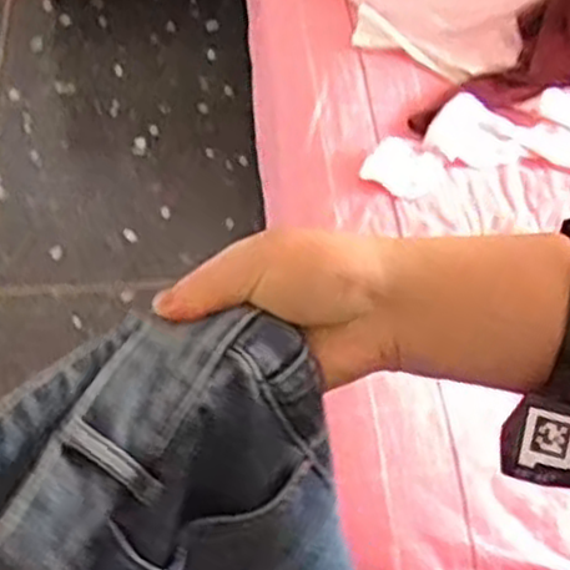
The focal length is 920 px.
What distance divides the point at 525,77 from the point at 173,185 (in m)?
0.806

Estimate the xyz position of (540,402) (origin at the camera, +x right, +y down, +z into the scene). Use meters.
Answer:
(0.105, 0.048, 0.375)

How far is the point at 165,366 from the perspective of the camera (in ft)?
1.330

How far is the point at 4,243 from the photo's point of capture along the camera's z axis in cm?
170.5

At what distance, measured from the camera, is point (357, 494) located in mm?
829

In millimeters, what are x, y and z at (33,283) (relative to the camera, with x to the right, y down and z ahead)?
(-447, -1, 1646)

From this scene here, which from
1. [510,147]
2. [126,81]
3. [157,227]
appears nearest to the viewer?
[510,147]

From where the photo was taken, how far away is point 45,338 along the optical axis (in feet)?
5.134

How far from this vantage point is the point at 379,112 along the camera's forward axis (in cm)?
119.5

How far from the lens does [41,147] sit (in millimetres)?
1886

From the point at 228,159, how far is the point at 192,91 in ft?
0.707

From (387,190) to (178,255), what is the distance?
70.8 cm

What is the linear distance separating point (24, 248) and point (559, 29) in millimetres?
1006

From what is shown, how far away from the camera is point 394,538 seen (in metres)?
0.823

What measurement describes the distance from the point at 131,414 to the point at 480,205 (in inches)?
30.33

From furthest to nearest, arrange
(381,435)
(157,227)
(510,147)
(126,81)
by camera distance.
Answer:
1. (126,81)
2. (157,227)
3. (510,147)
4. (381,435)

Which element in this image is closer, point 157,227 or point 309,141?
point 309,141

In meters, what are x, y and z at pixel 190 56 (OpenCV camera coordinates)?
(-0.206, -0.495, 2.054)

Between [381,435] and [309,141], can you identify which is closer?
[381,435]

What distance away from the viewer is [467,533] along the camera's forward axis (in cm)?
82.9

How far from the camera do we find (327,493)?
45.3 centimetres

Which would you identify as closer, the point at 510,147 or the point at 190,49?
the point at 510,147

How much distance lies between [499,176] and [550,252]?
74.6 centimetres
